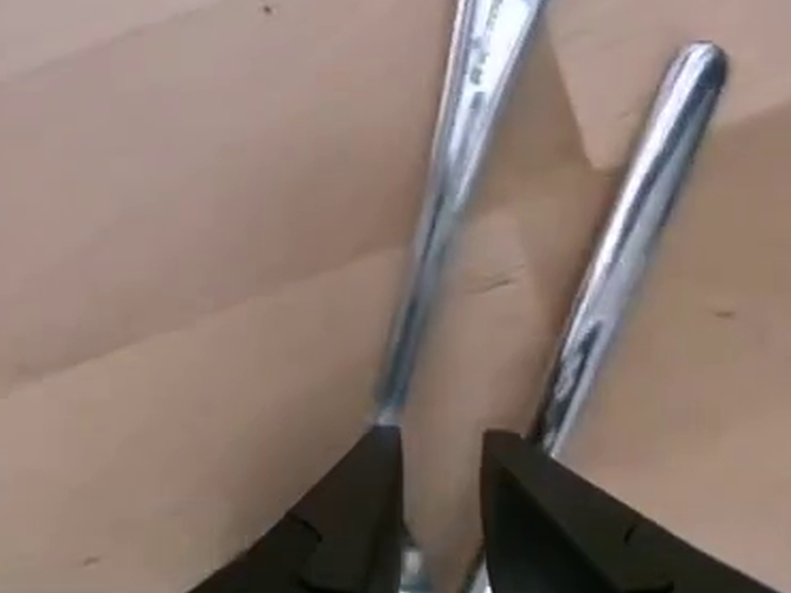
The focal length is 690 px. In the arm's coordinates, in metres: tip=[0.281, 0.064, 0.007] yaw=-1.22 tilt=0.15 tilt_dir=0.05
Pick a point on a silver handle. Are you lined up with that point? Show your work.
Silver handle: at (436, 190)
Going straight down, the gripper lands at: (434, 407)
Offset right in the picture ~ 0.000 m
Offset up in the picture ~ 0.040 m
Picture right, in the arm's axes = (cos(yaw), sin(yaw)) = (cos(-1.22), sin(-1.22)) = (0.344, -0.939)
Picture up, in the arm's axes = (-sin(yaw), cos(yaw)) = (0.939, 0.344)
Move = offset right * picture right + offset up * picture up = 0.000 * (0.344, -0.939) + 0.040 * (0.939, 0.344) = (0.038, 0.014) m
New position = tip + move = (0.281, 0.064) + (0.038, 0.014) = (0.319, 0.078) m
Length of the move = sqrt(0.038**2 + 0.014**2) = 0.040 m
Lined up (within 0.02 m)? 0.040 >= 0.02, so no
